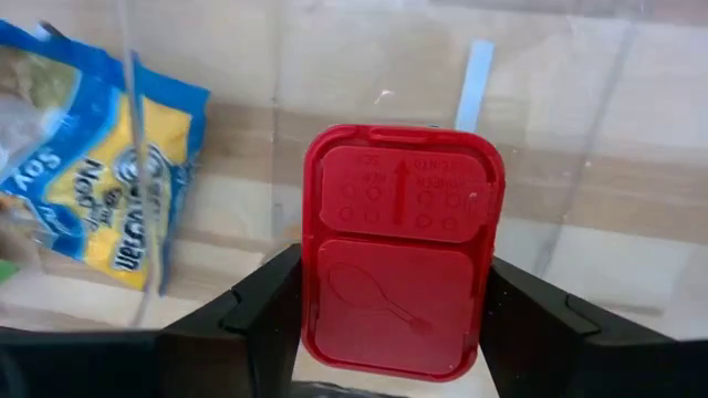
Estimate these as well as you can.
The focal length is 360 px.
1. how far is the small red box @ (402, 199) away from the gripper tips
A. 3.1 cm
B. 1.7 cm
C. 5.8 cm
A. 3.1 cm
